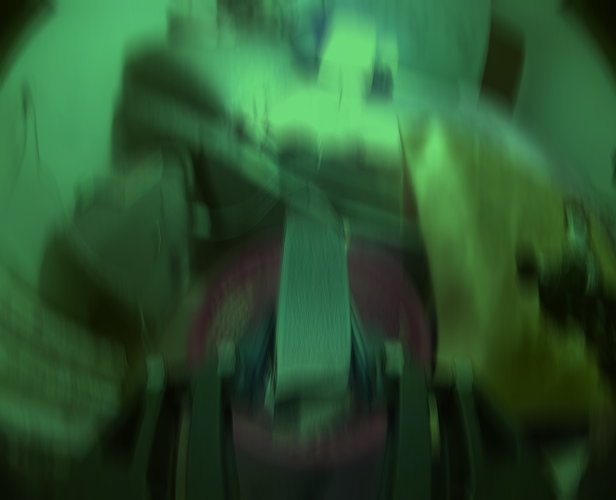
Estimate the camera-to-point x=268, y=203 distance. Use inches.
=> 29.0 inches
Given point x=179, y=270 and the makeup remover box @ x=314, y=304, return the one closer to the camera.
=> The makeup remover box @ x=314, y=304
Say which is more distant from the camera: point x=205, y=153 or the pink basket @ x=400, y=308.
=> Point x=205, y=153
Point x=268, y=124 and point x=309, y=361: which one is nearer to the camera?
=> Point x=309, y=361
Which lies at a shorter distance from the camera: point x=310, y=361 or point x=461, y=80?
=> Point x=310, y=361
